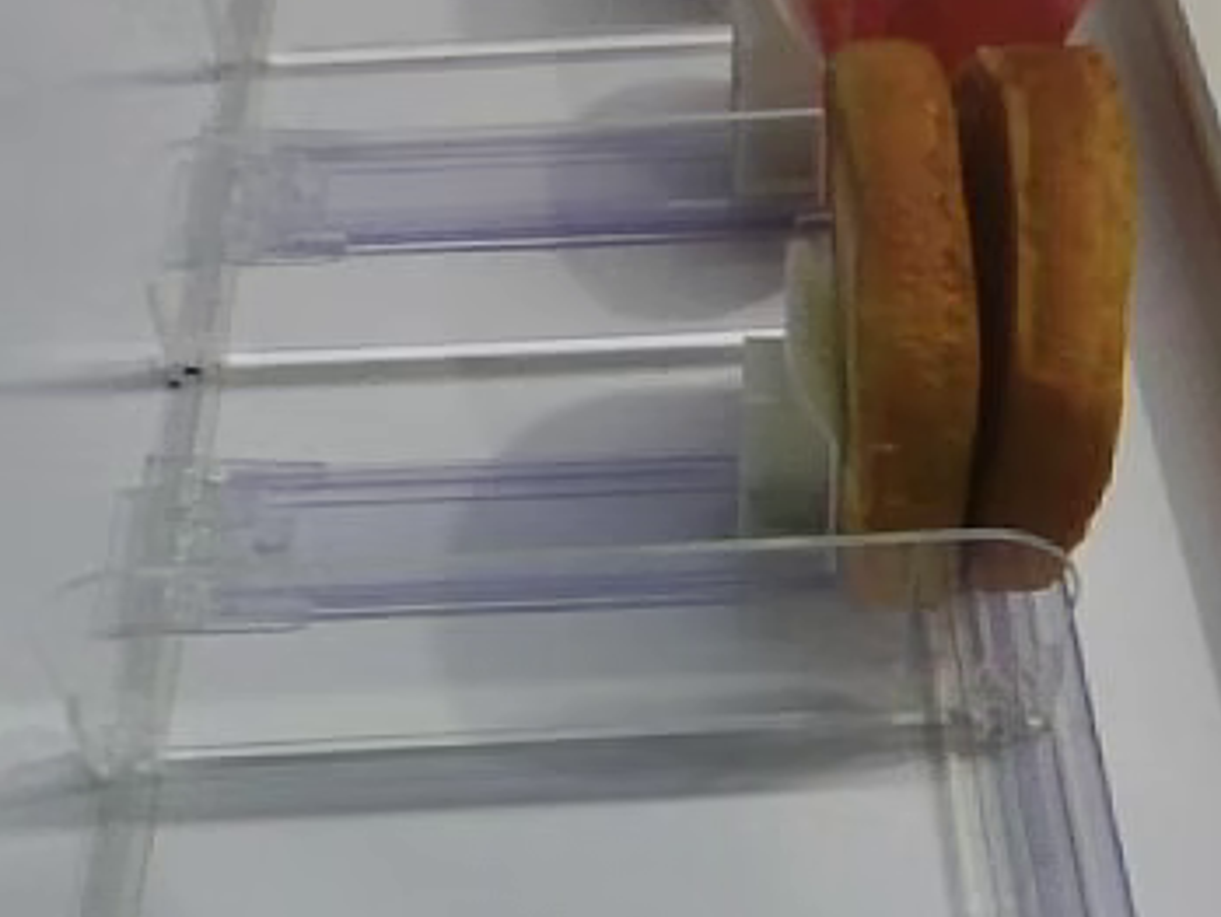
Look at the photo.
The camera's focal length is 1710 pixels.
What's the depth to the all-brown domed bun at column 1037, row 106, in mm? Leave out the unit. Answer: 276
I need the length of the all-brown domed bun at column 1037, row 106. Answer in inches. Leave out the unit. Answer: 3
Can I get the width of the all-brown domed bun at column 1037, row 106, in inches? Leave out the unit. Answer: 1
